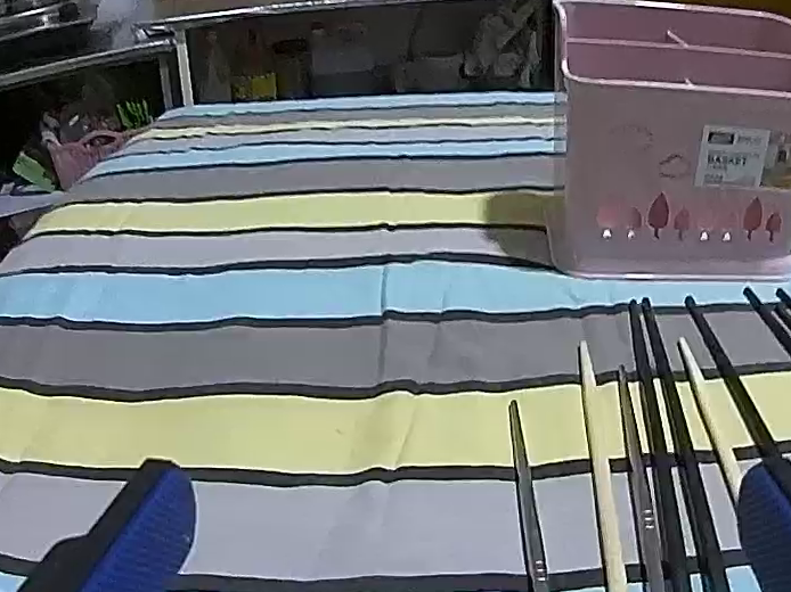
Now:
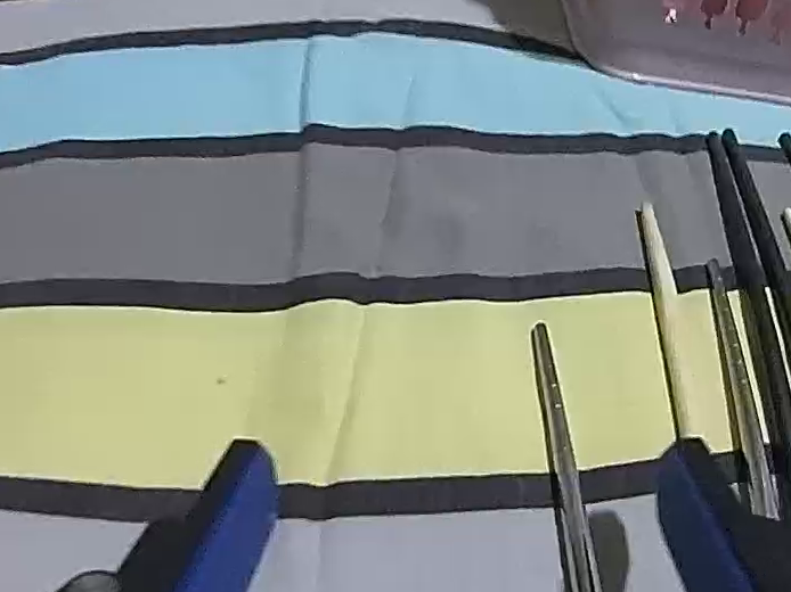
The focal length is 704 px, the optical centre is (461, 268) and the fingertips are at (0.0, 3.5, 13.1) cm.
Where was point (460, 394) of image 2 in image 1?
[468, 435]
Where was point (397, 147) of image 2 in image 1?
[437, 321]
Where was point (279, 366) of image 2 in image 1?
[369, 423]
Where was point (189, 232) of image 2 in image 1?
[319, 363]
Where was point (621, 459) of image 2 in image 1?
[555, 461]
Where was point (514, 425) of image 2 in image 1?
[498, 448]
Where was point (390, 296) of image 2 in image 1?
[431, 391]
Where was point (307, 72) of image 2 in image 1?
[384, 283]
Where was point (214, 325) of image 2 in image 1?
[334, 405]
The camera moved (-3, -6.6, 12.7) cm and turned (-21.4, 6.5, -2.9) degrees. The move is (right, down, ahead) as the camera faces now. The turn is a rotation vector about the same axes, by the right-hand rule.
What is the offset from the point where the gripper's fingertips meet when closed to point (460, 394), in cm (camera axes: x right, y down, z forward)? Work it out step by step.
In image 1: (468, 435)
Lens distortion: small
Without the rotation = (468, 435) rotated by (21.4, -6.5, 2.9) degrees = (386, 166)
Parallax in y = 166 - 394 = -228 px
Pixels from centre = 166 - 268 = -102 px
Depth = (focal length * move down - pixels from centre * move ahead) / parallax = (704 * (-6.6) - (-102) * 12.7) / (-228) = (-4646.4 - (-1295.4)) / (-228) = -3351 / (-228) = 14.7 cm
Right of the camera = (x - centre x) * depth / focal length = (460 - 461) * 14.7 / 704 = 0.0 cm
Down from the camera = (y - centre y) * depth / focal length = (394 - 268) * 14.7 / 704 = 2.6 cm
From the fingertips = (right, down, depth) - fingertips = (0.0, 2.6, 14.7) - (0.0, 3.5, 13.1) = (0.0, -0.9, 1.6) cm
If I closed now, would that point be between the fingertips? no
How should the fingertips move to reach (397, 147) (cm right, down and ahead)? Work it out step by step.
In image 1: (437, 321)
Lens distortion: small
Without the rotation = (437, 321) rotated by (21.4, -6.5, 2.9) degrees = (357, 47)
Parallax in y = 47 - 147 = -100 px
Pixels from centre = 47 - 268 = -221 px
Depth = (focal length * move down - pixels from centre * move ahead) / parallax = (704 * (-6.6) - (-221) * 12.7) / (-100) = (-4646.4 - (-2806.7)) / (-100) = -1839.7 / (-100) = 18.4 cm
Right of the camera = (x - centre x) * depth / focal length = (397 - 461) * 18.4 / 704 = -1.7 cm
Down from the camera = (y - centre y) * depth / focal length = (147 - 268) * 18.4 / 704 = -3.2 cm
From the fingertips = (right, down, depth) - fingertips = (-1.7, -3.2, 18.4) - (0.0, 3.5, 13.1) = (-1.7, -6.7, 5.3) cm
If I closed now, would that point be between the fingertips? no
